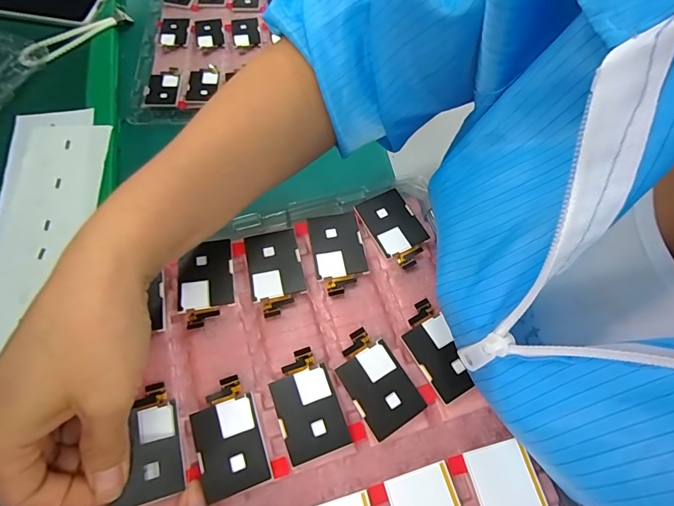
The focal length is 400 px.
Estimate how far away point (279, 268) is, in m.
0.26
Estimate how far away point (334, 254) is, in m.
0.27
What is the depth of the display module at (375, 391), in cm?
23.6
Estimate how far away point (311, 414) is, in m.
0.23
